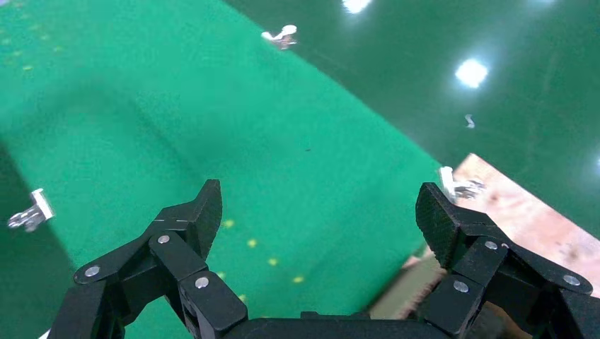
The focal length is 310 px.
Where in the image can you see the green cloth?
(177, 127)

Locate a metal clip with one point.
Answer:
(281, 36)

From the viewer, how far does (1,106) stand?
0.782 metres
